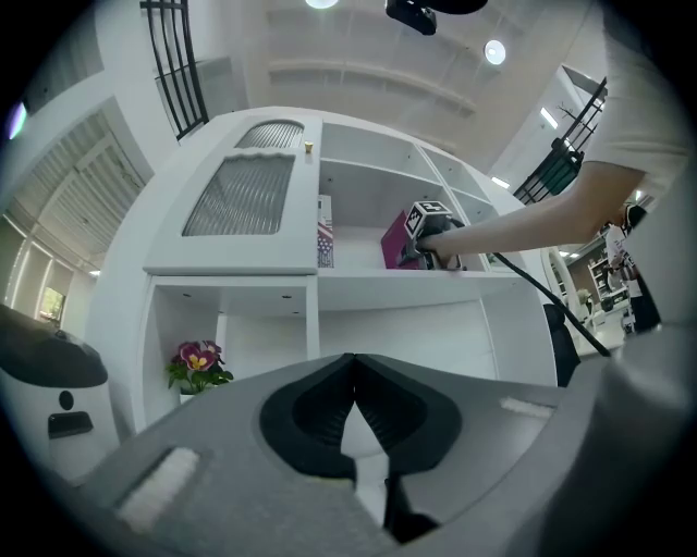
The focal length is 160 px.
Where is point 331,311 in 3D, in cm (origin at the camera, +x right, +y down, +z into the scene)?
(-5.3, 10.0, 45.9)

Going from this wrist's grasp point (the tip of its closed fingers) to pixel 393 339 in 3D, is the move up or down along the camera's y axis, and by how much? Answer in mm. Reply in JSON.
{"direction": "down", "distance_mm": 136}

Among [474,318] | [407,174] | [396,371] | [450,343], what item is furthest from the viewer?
[474,318]

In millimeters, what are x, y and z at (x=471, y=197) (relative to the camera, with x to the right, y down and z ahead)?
(436, -287, 483)

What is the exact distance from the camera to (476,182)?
1.875 feet

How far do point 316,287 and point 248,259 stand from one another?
0.103 m

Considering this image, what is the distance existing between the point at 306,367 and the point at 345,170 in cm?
45.8

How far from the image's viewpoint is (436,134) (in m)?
3.407

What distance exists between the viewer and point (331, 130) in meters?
0.510

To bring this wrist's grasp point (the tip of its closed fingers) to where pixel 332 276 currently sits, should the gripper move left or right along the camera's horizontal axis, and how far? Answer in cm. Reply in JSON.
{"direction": "left", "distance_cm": 3.4}

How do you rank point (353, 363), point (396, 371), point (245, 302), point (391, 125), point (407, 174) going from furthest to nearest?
point (391, 125) > point (407, 174) > point (245, 302) > point (353, 363) > point (396, 371)

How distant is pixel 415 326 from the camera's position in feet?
1.622

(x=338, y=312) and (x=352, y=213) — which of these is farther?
(x=352, y=213)

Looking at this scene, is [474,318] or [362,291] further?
[474,318]

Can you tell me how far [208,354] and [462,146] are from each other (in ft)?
20.627

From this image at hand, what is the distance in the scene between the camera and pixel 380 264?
559mm

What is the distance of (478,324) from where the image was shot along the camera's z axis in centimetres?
54.9

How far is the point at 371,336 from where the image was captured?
1.489 feet

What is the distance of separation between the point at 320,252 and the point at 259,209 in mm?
143

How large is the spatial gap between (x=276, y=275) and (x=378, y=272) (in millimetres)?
155

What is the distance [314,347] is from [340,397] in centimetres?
10.8

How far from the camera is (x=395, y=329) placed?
1.570 feet

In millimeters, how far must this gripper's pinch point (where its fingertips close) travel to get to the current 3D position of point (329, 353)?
342

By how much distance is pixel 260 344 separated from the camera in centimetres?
38.0

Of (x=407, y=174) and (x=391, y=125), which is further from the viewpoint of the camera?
(x=391, y=125)

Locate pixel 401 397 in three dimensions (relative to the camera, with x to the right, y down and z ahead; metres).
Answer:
(0.024, 0.057, 0.065)

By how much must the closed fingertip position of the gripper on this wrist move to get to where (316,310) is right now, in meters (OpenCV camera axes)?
(-0.052, -0.009, 0.100)
